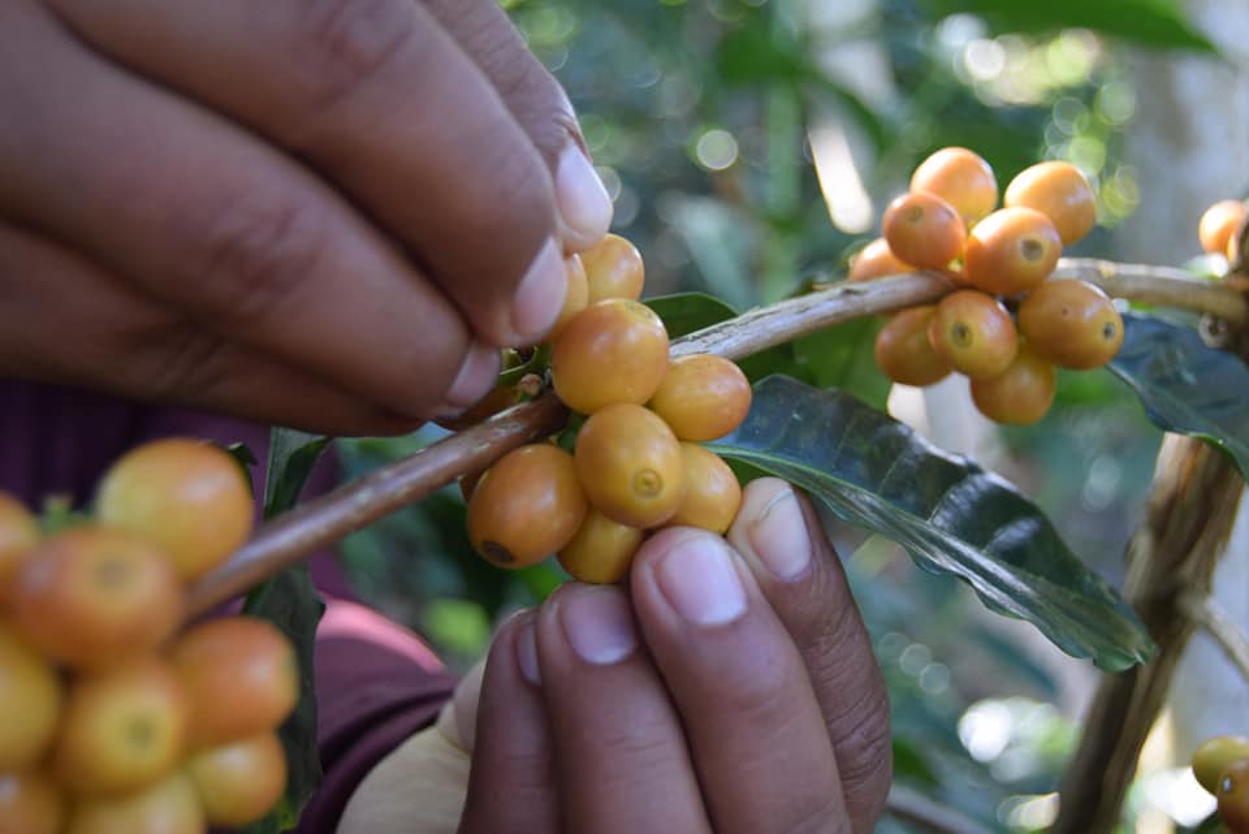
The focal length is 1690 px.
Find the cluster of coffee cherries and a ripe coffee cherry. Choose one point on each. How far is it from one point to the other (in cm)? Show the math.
Cluster of coffee cherries: at (613, 435), depth ≈ 20.0 cm
Ripe coffee cherry: at (96, 597), depth ≈ 15.4 cm
Difference in the image plane ≈ 4.9 cm
Depth difference = 20.0 − 15.4 = 4.6 cm
Total distance = √(difference in the image plane² + depth difference²) = √(4.9² + 4.6²) = 6.7 cm
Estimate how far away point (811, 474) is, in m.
0.238
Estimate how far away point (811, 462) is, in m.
0.242
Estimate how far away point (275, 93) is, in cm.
17.2
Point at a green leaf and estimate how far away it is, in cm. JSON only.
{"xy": [938, 513], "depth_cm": 24.7}
